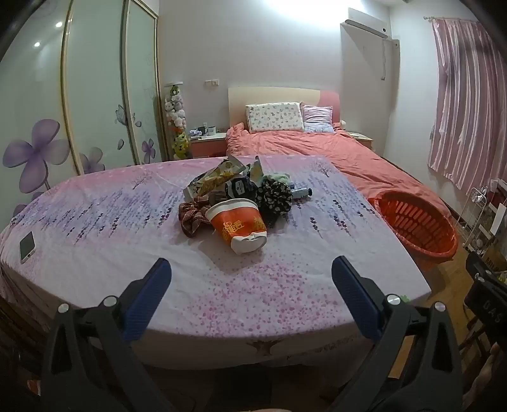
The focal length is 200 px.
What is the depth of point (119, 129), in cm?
122.0
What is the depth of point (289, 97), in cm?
205.0
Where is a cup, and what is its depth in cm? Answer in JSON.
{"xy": [236, 219], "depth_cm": 29.1}
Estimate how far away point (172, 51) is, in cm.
162.8
